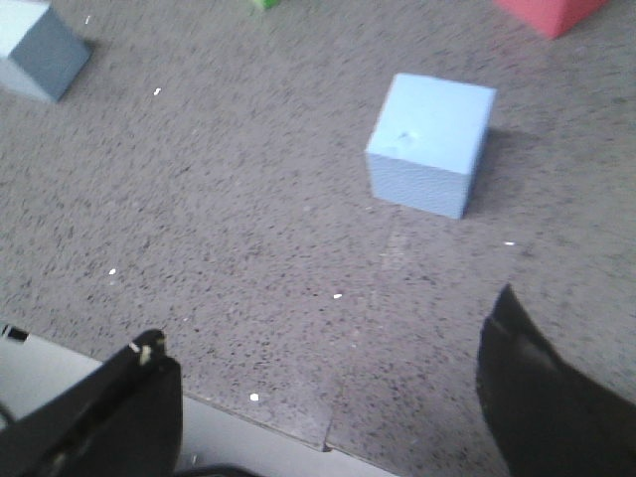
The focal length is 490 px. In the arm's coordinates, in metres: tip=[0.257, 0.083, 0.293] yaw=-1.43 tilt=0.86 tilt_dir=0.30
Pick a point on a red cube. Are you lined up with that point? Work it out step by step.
Red cube: at (553, 17)
Where the gripper would land, going straight down: (387, 435)
Error right in the image ≈ 0.143 m
Error up in the image ≈ 0.274 m
Image right, in the arm's axes = (cos(yaw), sin(yaw)) = (cos(-1.43), sin(-1.43)) = (0.140, -0.990)
Image up, in the arm's axes = (-sin(yaw), cos(yaw)) = (0.990, 0.140)
Move = error right × image right + error up × image up = 0.143 × (0.140, -0.990) + 0.274 × (0.990, 0.140) = (0.291, -0.103) m
Goal = tip + move = (0.257, 0.083) + (0.291, -0.103) = (0.548, -0.020) m
Distance to move = √(0.291² + (-0.103)²) = 0.309 m
Lined up (within 0.02 m)? 0.309 ≥ 0.02, so no
